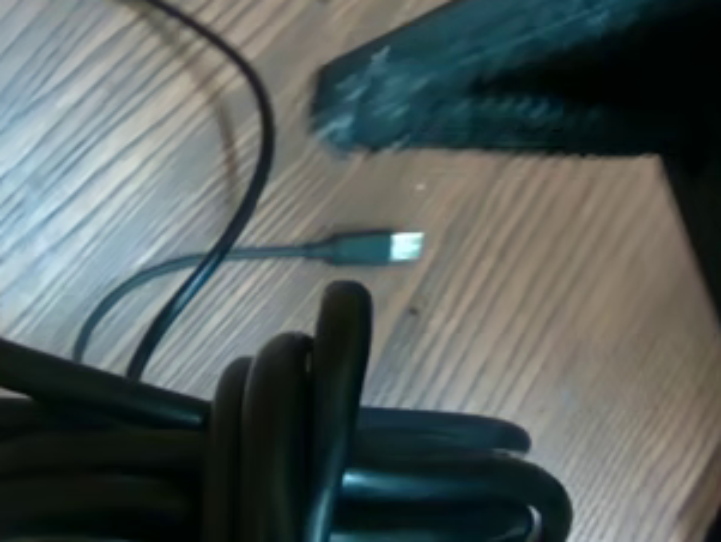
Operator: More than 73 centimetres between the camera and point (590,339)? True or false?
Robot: False.
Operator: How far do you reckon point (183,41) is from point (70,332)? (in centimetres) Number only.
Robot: 12.5
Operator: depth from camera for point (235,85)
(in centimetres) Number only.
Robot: 32.0
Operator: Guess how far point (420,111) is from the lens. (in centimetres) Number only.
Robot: 12.8
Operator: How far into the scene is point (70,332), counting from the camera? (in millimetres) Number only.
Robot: 284
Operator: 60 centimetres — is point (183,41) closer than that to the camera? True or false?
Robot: True.
